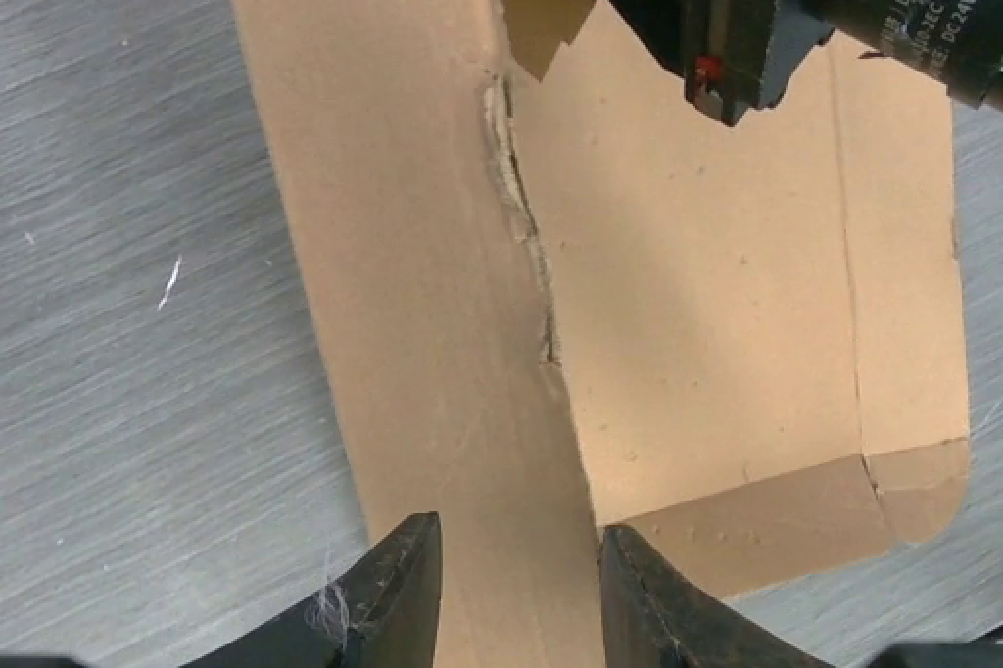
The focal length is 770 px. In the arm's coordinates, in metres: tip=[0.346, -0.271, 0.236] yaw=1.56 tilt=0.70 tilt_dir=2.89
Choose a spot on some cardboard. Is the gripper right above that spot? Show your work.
Cardboard: pixel (598, 306)
Spot straight below the gripper: (493, 492)
Error right in the picture ≈ 0.080 m
Error up in the picture ≈ 0.033 m
Picture right, in the arm's axes = (cos(yaw), sin(yaw)) = (cos(1.56), sin(1.56)) = (0.011, 1.000)
Picture up, in the arm's axes = (-sin(yaw), cos(yaw)) = (-1.000, 0.011)
Move = error right × picture right + error up × picture up = 0.080 × (0.011, 1.000) + 0.033 × (-1.000, 0.011) = (-0.032, 0.080) m
New position = tip + move = (0.346, -0.271) + (-0.032, 0.080) = (0.314, -0.191) m
Length of the move = √((-0.032)² + 0.080²) = 0.086 m
Lined up (within 0.02 m)? 0.086 ≥ 0.02, so no
